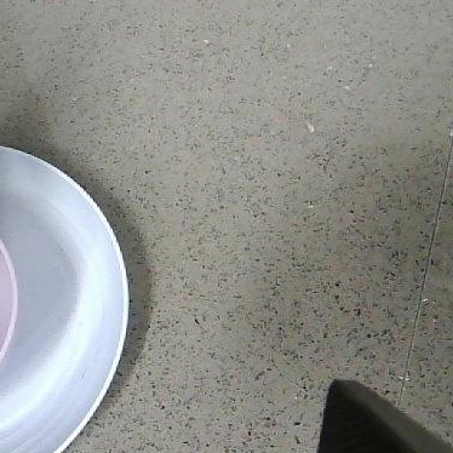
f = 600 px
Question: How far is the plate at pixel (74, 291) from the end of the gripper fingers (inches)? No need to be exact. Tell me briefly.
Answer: The fingertips are 10 inches from the plate at pixel (74, 291).

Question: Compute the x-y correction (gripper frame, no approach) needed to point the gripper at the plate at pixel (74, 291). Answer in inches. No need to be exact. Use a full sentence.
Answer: The gripper should go 2 inches to the left and 3 inches down.

